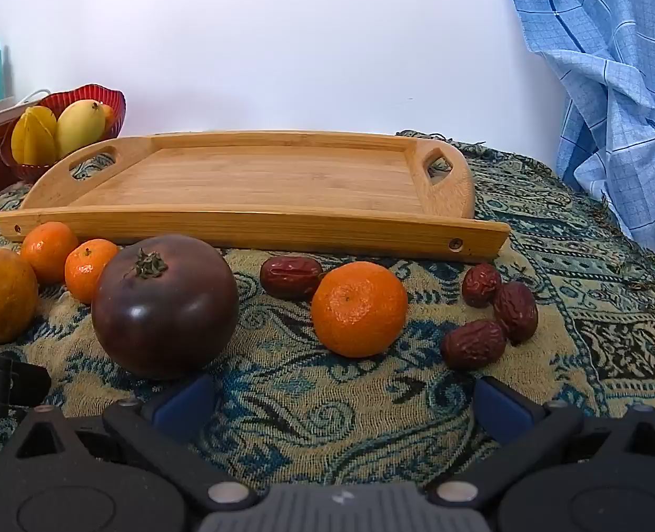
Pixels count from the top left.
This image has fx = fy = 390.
Checking: how far is the surface at (x=227, y=428) from my camera right now?
Answer: approximately 0.132m
I need to know if the surface at (x=575, y=20) is closer than 0.8m to the camera. Write 1 for yes and 0 for no.
Answer: 1
How far back from the lens is the surface at (x=83, y=34)?
Answer: approximately 0.581m
How far is the surface at (x=622, y=192) located from the surface at (x=575, y=20)?
Answer: approximately 0.324m
Can you tell how far the surface at (x=622, y=192) is from the camera?
Answer: approximately 0.403m
